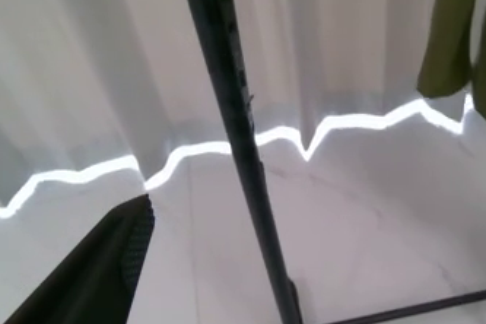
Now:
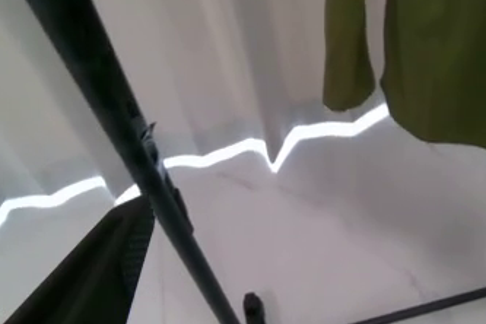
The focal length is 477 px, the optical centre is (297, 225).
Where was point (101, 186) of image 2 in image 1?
[132, 166]
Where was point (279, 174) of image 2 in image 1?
[310, 163]
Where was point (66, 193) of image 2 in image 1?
[95, 170]
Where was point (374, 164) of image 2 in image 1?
[405, 158]
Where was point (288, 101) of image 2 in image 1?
[322, 90]
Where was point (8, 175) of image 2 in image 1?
[40, 148]
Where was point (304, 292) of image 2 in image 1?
[337, 279]
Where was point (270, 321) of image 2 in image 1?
[304, 306]
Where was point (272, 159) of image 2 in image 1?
[305, 148]
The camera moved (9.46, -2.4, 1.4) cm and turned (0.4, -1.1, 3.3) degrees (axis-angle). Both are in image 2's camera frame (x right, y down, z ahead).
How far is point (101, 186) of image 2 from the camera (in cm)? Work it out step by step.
Match in image 1: (132, 166)
Lens distortion: small
With the camera's turn undone = (132, 166) rotated by (-0.4, 1.1, -3.3) degrees = (139, 179)
Disparity in x = 139 - 101 = 38 px
Pixels from centre = 139 - 297 = -158 px
Depth = (focal length × move right - pixels from centre × move ahead) / disparity = (477 × 9.46 - (-158) × 1.4) / 38 = (4512.42 - (-221.2)) / 38 = 4733.62 / 38 = 124.6 cm
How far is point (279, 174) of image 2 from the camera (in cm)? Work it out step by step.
Match in image 1: (310, 163)
Lens distortion: small
With the camera's turn undone = (310, 163) rotated by (-0.4, 1.1, -3.3) degrees = (316, 165)
Disparity in x = 316 - 279 = 37 px
Pixels from centre = 316 - 297 = 19 px
Depth = (focal length × move right - pixels from centre × move ahead) / disparity = (477 × 9.46 - 19 × 1.4) / 37 = (4512.42 - 26.6) / 37 = 4485.82 / 37 = 121.2 cm
